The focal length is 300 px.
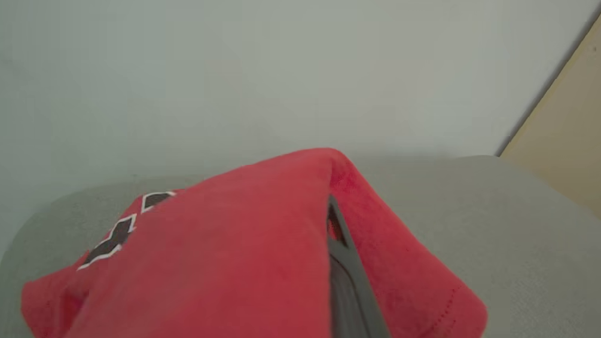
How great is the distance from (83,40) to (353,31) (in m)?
0.374

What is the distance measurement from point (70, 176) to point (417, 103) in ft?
2.158

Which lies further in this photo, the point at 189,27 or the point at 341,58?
the point at 341,58

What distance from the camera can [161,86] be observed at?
0.423 m

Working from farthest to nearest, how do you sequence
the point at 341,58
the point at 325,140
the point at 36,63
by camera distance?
the point at 325,140, the point at 341,58, the point at 36,63

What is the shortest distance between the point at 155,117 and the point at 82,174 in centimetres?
14.0

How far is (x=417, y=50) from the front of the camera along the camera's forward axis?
0.563 m

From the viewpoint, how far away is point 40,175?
423 mm

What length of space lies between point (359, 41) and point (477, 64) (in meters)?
0.351

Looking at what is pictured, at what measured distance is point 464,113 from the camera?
2.510 ft

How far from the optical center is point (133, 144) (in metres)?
0.455

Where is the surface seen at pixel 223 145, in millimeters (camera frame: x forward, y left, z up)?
(522, 135, 41)

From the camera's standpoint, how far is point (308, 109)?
1.789ft

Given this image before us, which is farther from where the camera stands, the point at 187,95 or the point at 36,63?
the point at 187,95

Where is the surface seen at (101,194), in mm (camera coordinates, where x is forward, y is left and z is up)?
(348, 231, -31)

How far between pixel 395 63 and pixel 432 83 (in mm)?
130

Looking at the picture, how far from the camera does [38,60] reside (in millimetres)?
349

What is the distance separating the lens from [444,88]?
661mm

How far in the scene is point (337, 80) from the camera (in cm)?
53.1

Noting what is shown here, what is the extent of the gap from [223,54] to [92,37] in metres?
0.155

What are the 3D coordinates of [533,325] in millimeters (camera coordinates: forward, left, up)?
(279, -247, -166)

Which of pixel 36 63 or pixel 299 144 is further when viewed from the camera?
pixel 299 144

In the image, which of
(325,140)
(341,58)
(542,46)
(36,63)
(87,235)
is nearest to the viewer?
(87,235)
